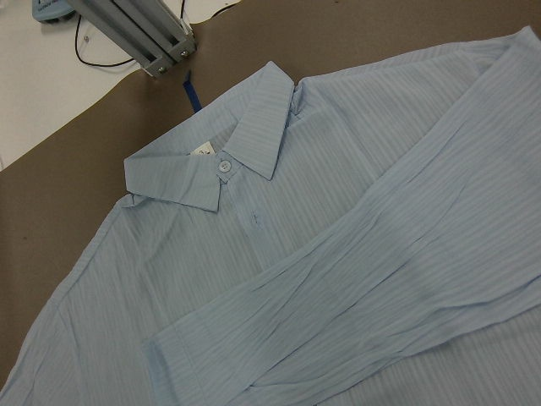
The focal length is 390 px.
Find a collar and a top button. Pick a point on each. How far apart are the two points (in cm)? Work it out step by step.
Collar: pixel (162, 171), depth ≈ 42.9 cm
Top button: pixel (224, 167), depth ≈ 40.6 cm
Difference across the image ≈ 7.1 cm
Depth difference = 42.9 - 40.6 = 2.3 cm
Total distance = √(difference across the image² + depth difference²) = √(7.1² + 2.3²) = 7.5 cm
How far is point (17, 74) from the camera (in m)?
0.755
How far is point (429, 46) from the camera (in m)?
0.361
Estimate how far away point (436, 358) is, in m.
0.298
